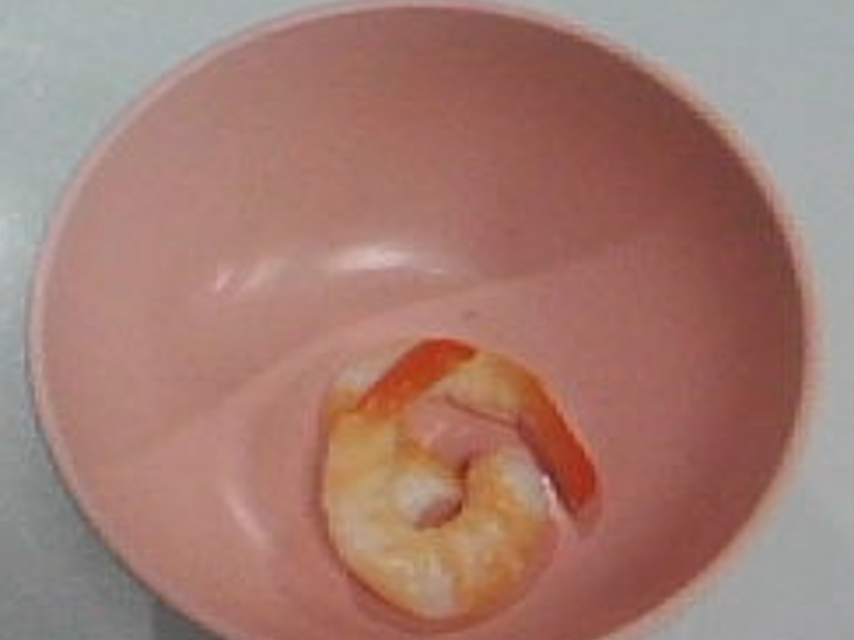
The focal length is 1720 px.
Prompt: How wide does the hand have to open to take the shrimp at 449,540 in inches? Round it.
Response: Around 2 inches

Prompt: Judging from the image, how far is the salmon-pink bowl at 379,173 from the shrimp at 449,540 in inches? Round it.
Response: Around 3 inches

